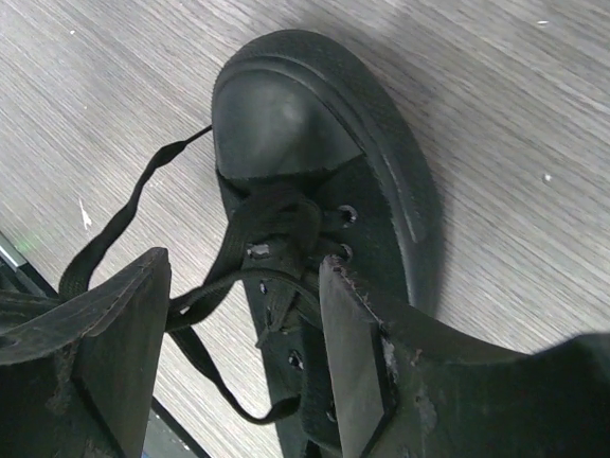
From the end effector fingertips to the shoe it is 4.4 centimetres.
